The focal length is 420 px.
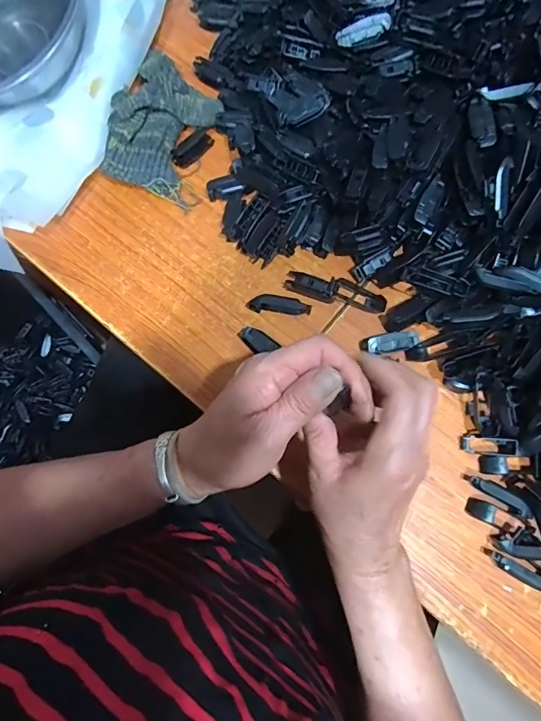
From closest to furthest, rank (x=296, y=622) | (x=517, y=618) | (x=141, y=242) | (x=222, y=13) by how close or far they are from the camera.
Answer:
(x=517, y=618)
(x=296, y=622)
(x=141, y=242)
(x=222, y=13)

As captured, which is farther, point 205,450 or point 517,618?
point 517,618

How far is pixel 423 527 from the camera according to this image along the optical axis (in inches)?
13.56

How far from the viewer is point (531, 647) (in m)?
0.324

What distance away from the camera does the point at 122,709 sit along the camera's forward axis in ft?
0.665

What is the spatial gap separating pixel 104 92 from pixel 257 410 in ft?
1.221

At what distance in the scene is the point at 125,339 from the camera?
0.385 meters

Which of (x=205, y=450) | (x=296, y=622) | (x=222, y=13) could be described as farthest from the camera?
(x=222, y=13)

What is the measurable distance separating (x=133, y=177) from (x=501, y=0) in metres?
0.373

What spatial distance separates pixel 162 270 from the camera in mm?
404

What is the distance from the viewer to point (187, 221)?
0.417 m

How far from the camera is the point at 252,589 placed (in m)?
0.375

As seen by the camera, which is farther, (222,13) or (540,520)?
(222,13)

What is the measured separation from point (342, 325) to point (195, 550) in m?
0.251

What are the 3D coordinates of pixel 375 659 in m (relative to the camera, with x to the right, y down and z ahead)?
(0.066, 0.187, 0.263)

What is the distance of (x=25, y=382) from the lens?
2.884ft

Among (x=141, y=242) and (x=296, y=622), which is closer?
(x=296, y=622)

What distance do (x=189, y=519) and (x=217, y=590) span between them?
0.106 m

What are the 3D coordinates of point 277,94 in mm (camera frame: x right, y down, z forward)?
(7, -257, 405)

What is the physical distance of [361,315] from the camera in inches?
15.48

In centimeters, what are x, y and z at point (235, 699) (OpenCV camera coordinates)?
(-1.9, 18.6, 23.0)

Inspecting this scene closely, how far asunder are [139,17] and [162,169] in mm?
160

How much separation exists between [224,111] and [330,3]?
140 mm
